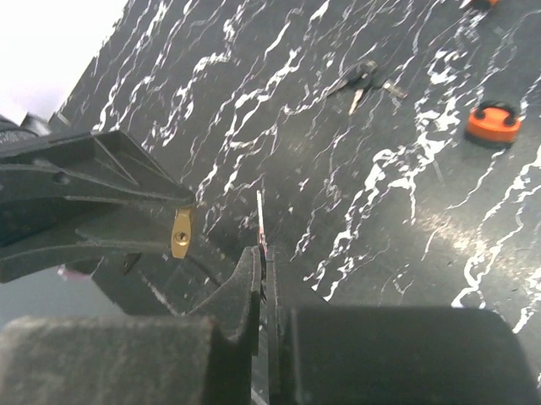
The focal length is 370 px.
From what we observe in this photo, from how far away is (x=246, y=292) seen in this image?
0.10 m

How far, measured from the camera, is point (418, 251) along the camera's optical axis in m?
0.38

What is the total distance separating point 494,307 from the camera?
0.34m

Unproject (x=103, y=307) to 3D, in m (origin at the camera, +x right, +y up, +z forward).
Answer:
(-0.246, -0.155, 0.535)

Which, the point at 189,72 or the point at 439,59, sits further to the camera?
the point at 189,72

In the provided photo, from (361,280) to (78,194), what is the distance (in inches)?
11.48

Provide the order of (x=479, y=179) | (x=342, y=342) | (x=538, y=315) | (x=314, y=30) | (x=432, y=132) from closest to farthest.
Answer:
(x=342, y=342) < (x=538, y=315) < (x=479, y=179) < (x=432, y=132) < (x=314, y=30)

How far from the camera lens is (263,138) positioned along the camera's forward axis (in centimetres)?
48.9

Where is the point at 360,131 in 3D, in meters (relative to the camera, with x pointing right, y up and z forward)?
(0.107, 0.085, 0.436)

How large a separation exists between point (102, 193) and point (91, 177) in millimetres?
18

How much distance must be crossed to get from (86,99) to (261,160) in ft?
1.28

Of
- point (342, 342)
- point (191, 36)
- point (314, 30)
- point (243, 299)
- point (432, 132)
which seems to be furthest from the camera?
point (191, 36)

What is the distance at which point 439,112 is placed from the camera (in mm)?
403

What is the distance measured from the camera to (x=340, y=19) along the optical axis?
483 mm

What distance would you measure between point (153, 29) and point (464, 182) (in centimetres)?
54.9

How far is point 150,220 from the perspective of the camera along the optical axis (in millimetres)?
269

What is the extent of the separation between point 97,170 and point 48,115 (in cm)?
59.2

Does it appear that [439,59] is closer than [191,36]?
Yes

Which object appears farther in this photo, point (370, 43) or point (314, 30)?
point (314, 30)

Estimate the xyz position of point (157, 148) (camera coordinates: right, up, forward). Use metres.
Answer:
(-0.173, 0.083, 0.562)

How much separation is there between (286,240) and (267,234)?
27mm

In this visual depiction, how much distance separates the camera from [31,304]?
60.0 centimetres

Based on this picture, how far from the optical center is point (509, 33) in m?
0.39
